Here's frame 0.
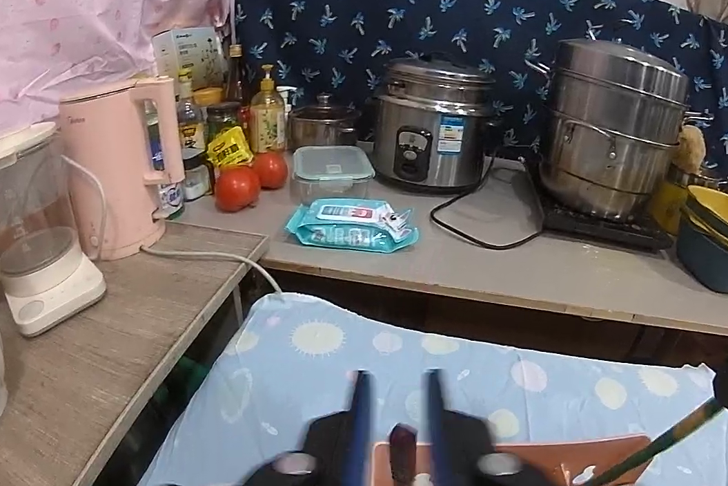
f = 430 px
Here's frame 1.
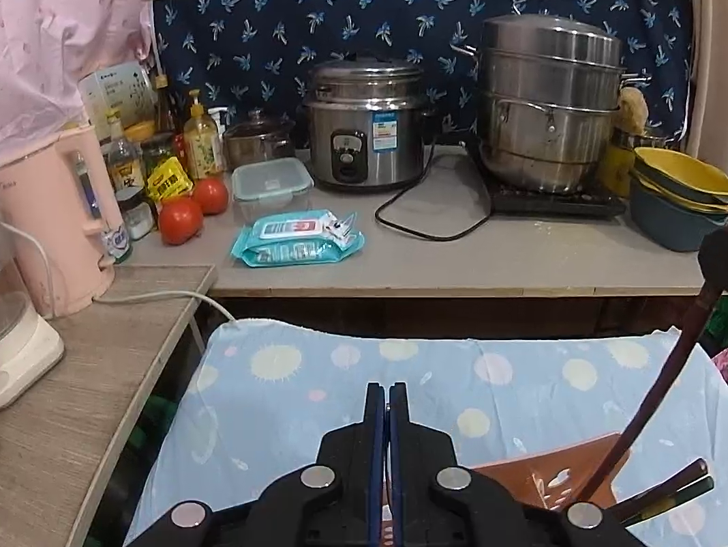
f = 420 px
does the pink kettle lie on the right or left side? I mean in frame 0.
Left.
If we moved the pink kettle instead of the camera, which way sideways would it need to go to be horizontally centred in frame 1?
Right.
